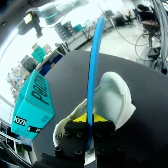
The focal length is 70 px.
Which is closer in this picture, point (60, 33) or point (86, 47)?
point (60, 33)

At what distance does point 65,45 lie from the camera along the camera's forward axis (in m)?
2.632

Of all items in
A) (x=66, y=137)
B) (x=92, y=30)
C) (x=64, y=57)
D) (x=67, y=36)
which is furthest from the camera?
(x=92, y=30)

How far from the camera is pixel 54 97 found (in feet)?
1.240

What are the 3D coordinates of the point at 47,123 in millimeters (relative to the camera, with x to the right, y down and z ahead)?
(-184, 187, 289)

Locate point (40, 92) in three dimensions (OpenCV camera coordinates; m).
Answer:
(-0.231, 0.041, 0.341)

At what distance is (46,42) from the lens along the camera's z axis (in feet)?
7.332

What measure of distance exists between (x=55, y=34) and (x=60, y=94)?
113.30 inches

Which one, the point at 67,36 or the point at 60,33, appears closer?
the point at 60,33

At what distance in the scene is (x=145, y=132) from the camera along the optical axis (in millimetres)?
100

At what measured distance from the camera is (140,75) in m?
0.196

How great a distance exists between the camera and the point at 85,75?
352 millimetres

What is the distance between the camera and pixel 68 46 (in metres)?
2.732

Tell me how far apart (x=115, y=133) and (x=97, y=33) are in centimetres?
11.6

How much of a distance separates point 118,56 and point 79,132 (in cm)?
177.2

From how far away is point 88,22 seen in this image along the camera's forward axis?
7.367ft

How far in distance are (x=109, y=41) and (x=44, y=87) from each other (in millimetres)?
2568
